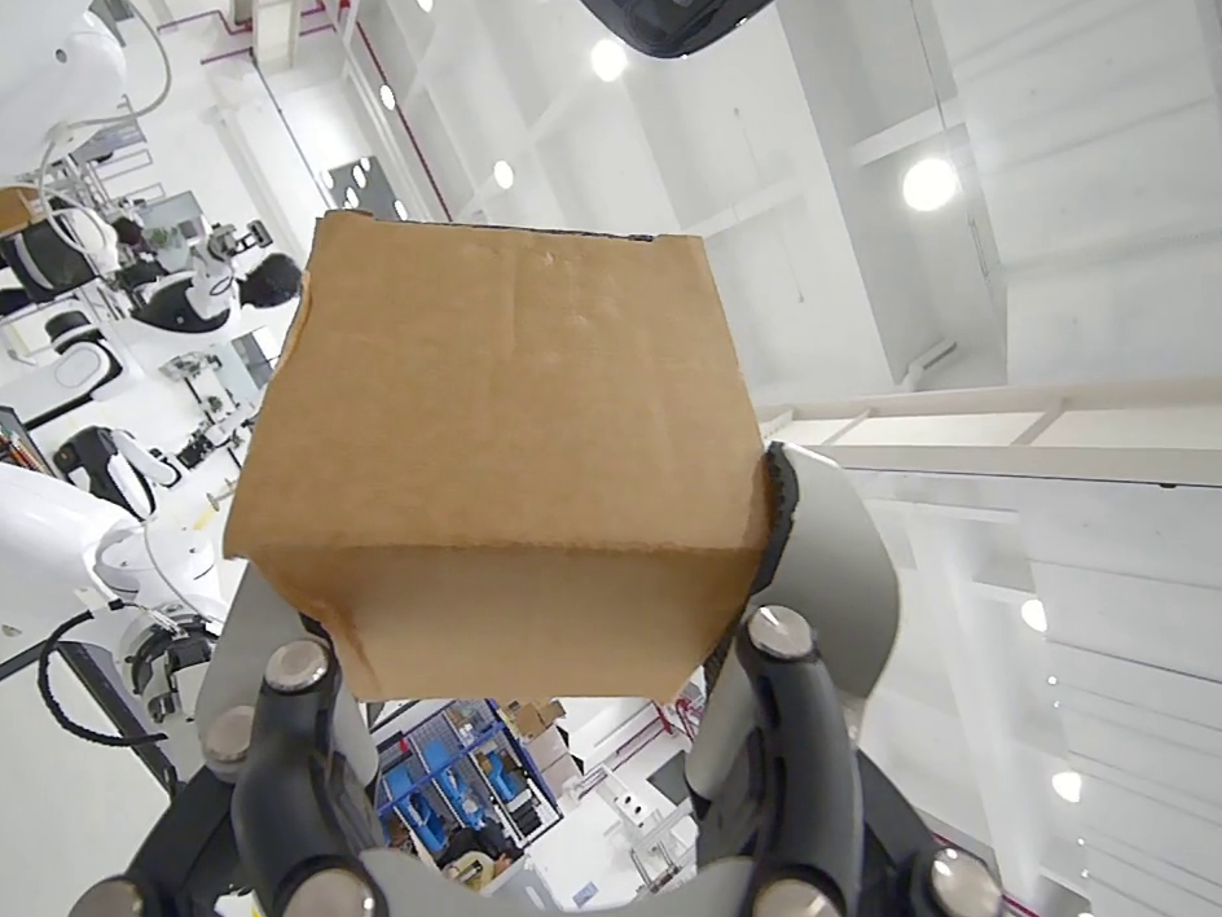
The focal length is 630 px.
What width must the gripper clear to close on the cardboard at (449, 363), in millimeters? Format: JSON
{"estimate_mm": 78}
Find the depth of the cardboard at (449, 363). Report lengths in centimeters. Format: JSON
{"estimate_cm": 10.5}
